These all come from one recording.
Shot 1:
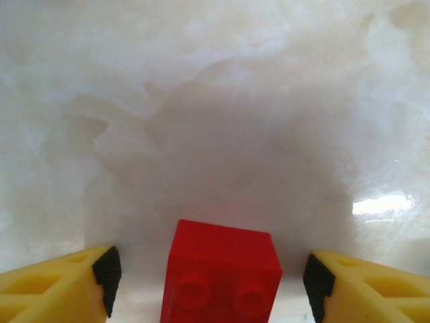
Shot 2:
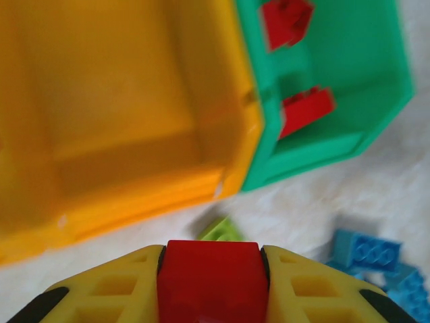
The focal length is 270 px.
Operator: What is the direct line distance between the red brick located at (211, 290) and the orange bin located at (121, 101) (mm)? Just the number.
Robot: 151
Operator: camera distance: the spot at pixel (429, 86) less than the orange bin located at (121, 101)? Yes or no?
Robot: no
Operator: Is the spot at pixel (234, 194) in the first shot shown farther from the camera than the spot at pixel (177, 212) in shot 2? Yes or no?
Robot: no
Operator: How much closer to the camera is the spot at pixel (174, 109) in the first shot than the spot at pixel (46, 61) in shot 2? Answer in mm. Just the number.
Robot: 90
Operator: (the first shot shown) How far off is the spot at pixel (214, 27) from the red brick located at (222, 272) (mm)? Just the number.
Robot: 67
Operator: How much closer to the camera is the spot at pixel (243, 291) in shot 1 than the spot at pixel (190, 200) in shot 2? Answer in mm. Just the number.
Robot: 100
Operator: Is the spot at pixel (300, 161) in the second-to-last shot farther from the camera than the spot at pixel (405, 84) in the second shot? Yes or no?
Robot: no
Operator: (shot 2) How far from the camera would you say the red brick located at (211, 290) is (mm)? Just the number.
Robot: 73
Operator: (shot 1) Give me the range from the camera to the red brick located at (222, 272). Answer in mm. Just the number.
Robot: 73
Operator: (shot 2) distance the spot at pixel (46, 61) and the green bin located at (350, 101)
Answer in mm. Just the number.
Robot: 223
